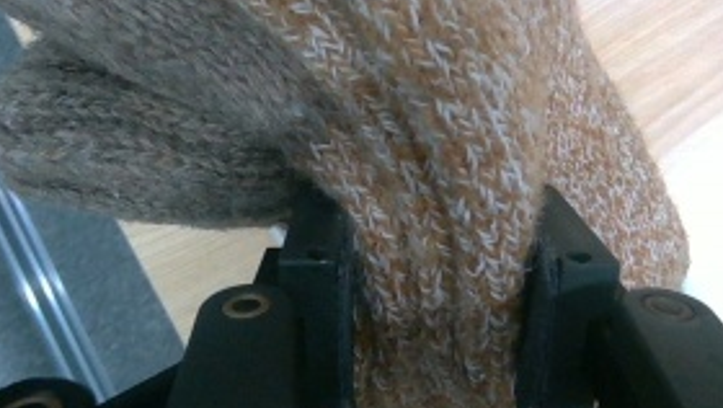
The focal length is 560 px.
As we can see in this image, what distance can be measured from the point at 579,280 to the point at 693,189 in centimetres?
22.8

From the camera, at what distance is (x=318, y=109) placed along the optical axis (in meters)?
0.09

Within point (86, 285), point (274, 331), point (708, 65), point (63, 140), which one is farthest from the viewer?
point (86, 285)

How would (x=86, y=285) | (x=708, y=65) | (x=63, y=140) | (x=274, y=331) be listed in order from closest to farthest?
(x=274, y=331) < (x=63, y=140) < (x=708, y=65) < (x=86, y=285)

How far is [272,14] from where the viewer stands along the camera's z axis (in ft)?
0.25

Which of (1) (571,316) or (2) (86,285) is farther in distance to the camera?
(2) (86,285)

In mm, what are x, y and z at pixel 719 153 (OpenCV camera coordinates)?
(169, -24, 260)

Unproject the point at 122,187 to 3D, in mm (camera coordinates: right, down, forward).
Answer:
(-45, -3, 105)

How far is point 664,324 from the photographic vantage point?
0.07 m

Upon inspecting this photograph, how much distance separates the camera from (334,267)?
0.08 m

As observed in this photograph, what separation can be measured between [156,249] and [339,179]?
269 mm

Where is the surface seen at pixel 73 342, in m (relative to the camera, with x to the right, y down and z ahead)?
(-0.507, 0.243, 0.995)

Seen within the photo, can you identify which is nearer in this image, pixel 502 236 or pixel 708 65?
pixel 502 236

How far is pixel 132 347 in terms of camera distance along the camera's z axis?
96.7cm

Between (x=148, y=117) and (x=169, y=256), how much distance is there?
0.775 ft

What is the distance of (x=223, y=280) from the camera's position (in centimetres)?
31.8

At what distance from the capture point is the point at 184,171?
10.5 centimetres

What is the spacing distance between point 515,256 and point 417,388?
2.9 centimetres

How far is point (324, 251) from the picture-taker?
7.9 cm

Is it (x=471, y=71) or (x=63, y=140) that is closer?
(x=471, y=71)

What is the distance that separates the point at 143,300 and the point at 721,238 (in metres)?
0.90

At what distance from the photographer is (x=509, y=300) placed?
0.08 metres

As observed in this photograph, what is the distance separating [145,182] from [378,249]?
4.8 cm
